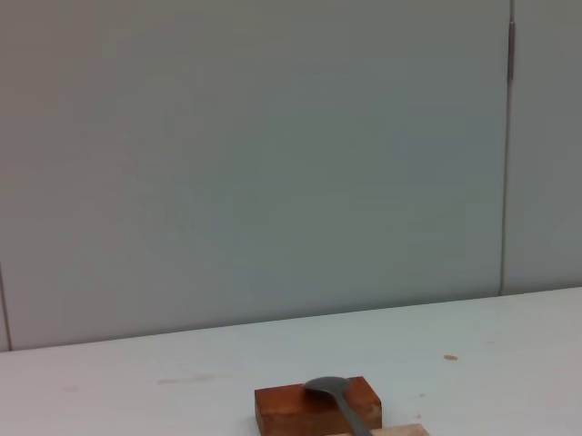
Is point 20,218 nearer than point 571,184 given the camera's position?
Yes

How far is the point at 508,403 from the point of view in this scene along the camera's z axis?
0.306m

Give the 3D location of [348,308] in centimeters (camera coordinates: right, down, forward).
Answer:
(5.3, 7.3, 45.9)

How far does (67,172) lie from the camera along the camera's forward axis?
0.395m

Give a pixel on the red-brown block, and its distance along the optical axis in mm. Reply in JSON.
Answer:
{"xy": [313, 408], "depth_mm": 280}

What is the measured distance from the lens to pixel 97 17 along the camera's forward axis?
0.376m

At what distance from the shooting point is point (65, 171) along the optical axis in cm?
39.4

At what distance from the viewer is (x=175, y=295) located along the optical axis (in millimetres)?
429

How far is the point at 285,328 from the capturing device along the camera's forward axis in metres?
0.430

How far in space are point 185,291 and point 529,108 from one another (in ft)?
1.021

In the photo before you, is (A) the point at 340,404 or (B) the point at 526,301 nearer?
(A) the point at 340,404

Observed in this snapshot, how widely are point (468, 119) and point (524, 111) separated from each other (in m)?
0.048

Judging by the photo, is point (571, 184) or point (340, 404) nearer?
point (340, 404)

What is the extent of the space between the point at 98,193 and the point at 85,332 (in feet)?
0.355

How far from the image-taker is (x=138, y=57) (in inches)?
15.22

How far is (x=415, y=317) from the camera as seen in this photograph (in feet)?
1.446

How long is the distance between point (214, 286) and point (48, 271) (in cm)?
12.1

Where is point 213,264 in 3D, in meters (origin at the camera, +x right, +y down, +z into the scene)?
(-0.056, 0.035, 0.430)
